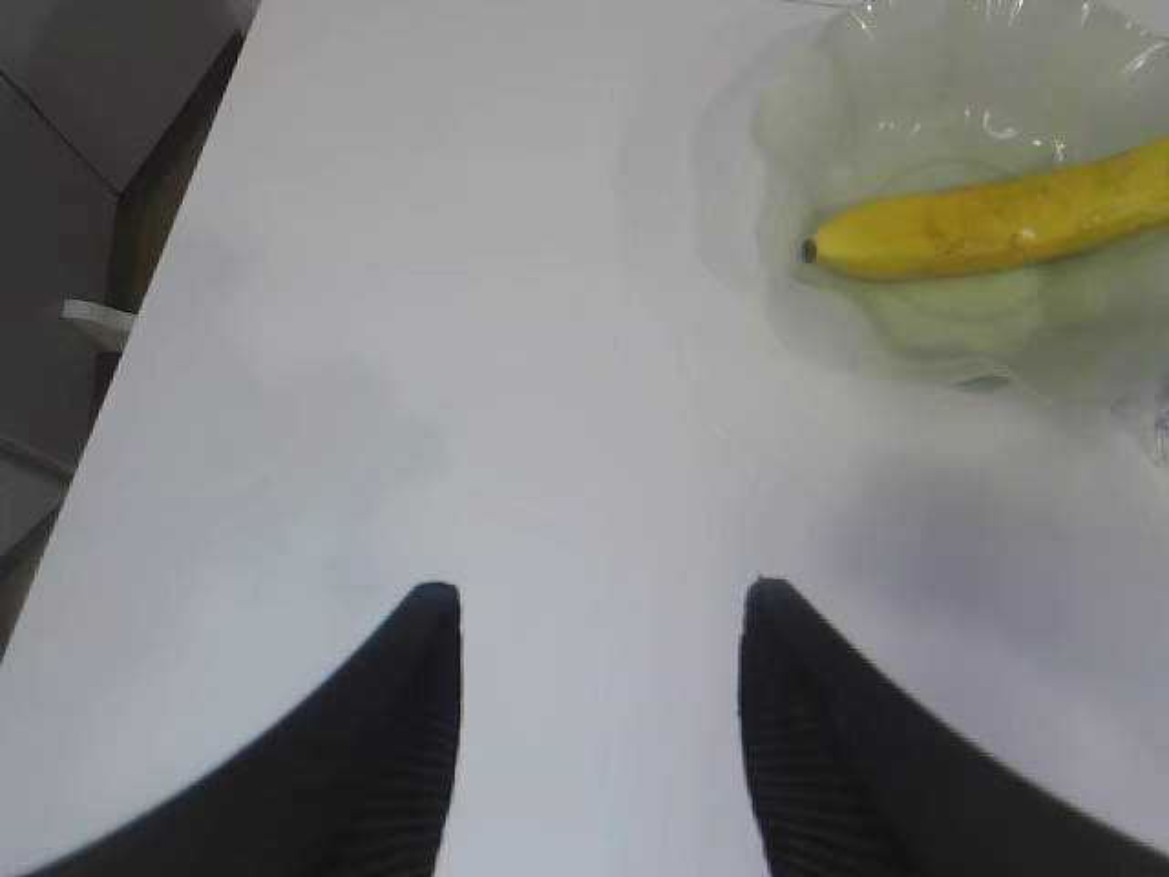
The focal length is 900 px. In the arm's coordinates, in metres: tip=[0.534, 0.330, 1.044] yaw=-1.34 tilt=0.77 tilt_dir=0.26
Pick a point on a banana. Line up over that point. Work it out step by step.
Banana: pixel (996, 218)
Spot straight below the gripper: (605, 743)
Gap right in the picture ≈ 0.173 m
Gap up in the picture ≈ 0.220 m
Picture right, in the arm's axes = (cos(yaw), sin(yaw)) = (cos(-1.34), sin(-1.34)) = (0.229, -0.973)
Picture up, in the arm's axes = (-sin(yaw), cos(yaw)) = (0.973, 0.229)
Move = gap right * picture right + gap up * picture up = 0.173 * (0.229, -0.973) + 0.220 * (0.973, 0.229) = (0.254, -0.118) m
Target = tip + move = (0.534, 0.330) + (0.254, -0.118) = (0.788, 0.212) m
Length of the move = sqrt(0.254^2 + (-0.118)^2) = 0.280 m
Lined up before the move (within 0.02 m)? 0.280 >= 0.02, so no
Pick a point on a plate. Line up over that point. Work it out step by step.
Plate: pixel (877, 110)
Spot straight below the gripper: (605, 743)
Gap right in the picture ≈ 0.134 m
Gap up in the picture ≈ 0.294 m
Picture right, in the arm's axes = (cos(yaw), sin(yaw)) = (cos(-1.34), sin(-1.34)) = (0.229, -0.973)
Picture up, in the arm's axes = (-sin(yaw), cos(yaw)) = (0.973, 0.229)
Move = gap right * picture right + gap up * picture up = 0.134 * (0.229, -0.973) + 0.294 * (0.973, 0.229) = (0.317, -0.063) m
Target = tip + move = (0.534, 0.330) + (0.317, -0.063) = (0.851, 0.267) m
Length of the move = sqrt(0.317^2 + (-0.063)^2) = 0.323 m
Lined up before the move (within 0.02 m)? 0.323 >= 0.02, so no
